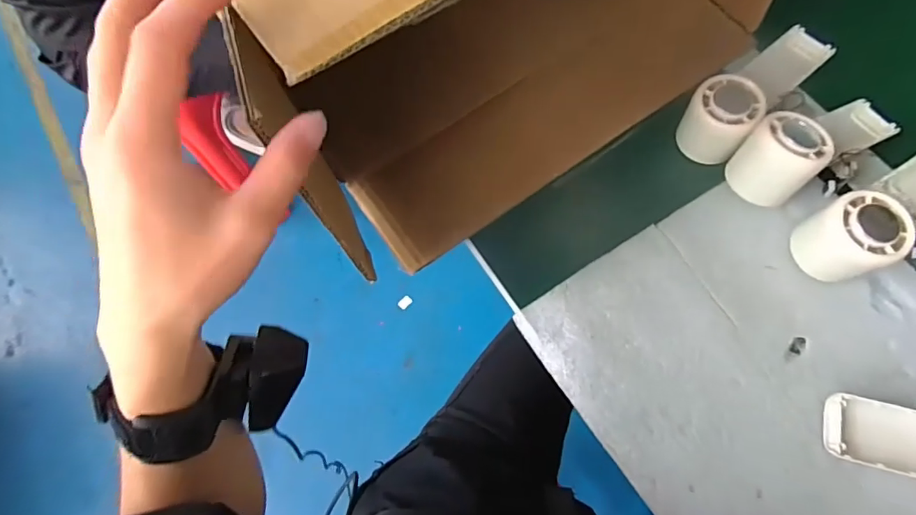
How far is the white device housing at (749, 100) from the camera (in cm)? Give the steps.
Edges: (681, 153), (805, 32)
True size ≈ 15.2 cm
Size in the image = sqrt((805 - 681)^2 + (153 - 32)^2) = 173 px
Focal length ≈ 490 px
Distance from the camera = focal length * true size / size in the image = 490 * 15.2 / 173 = 43.1 cm
